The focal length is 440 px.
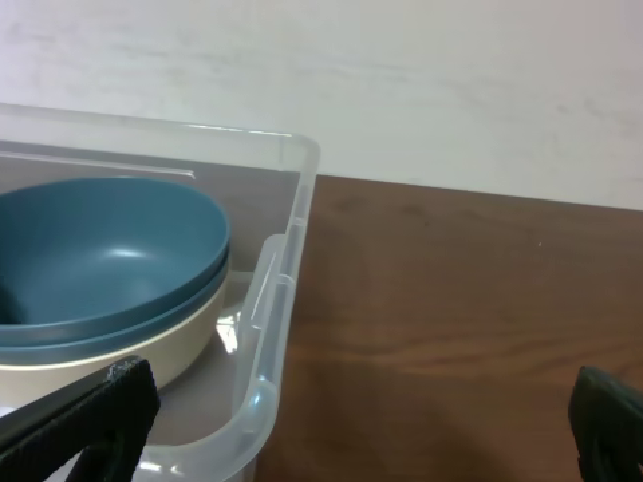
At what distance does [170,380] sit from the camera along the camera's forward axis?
0.276m

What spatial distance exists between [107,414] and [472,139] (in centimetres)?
57.1

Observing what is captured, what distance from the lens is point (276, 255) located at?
0.235m

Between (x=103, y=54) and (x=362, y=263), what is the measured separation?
1.384ft

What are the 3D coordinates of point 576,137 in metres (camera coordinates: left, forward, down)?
(-0.345, 0.557, -0.140)

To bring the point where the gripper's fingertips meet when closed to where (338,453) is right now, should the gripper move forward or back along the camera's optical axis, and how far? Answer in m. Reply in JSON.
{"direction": "forward", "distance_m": 0.173}

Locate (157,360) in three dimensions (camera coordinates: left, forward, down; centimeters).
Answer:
(9.0, 24.8, 6.6)

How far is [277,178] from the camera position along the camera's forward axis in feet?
1.176

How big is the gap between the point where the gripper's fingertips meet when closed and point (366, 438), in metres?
0.206

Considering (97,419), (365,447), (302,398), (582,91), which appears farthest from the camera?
(582,91)

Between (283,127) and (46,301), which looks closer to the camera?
(46,301)

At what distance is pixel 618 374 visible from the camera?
1.090 feet

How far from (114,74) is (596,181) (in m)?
0.667

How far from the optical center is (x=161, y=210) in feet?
1.112

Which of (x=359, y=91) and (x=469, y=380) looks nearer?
(x=469, y=380)

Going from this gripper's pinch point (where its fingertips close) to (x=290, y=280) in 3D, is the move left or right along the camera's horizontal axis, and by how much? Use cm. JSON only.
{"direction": "left", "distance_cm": 2.1}

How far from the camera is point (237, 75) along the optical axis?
0.560 metres

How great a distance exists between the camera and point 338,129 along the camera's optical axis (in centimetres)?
58.5

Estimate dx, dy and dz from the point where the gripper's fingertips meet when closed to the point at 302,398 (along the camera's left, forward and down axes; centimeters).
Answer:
(2.0, 20.8, 7.4)

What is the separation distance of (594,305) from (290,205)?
1.023 feet

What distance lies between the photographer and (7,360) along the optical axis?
0.215 meters

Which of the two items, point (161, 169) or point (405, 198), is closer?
point (161, 169)

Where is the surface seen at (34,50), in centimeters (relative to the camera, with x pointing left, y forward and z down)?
(35.9, 57.1, -24.0)

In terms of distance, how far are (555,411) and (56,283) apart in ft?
1.222

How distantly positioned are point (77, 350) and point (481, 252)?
1.310 ft

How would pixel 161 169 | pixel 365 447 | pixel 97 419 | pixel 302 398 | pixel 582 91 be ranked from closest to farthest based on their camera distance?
pixel 97 419 < pixel 365 447 < pixel 302 398 < pixel 161 169 < pixel 582 91

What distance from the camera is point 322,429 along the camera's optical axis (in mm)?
282
